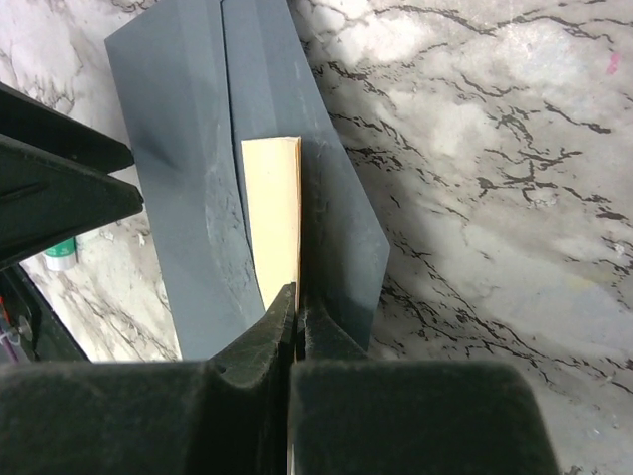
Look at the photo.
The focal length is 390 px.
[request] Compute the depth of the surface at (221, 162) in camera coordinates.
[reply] About 17.8 cm
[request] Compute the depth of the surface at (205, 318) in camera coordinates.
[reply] About 21.8 cm
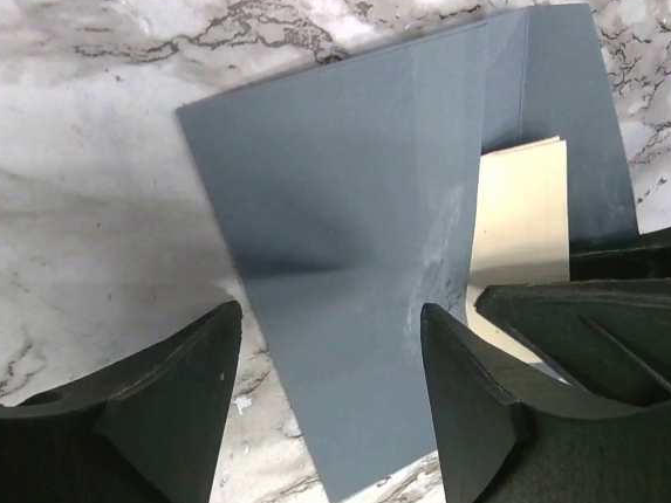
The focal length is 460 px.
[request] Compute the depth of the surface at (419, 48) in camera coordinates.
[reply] About 13.9 cm
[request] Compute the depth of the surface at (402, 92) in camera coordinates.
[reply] About 14.3 cm
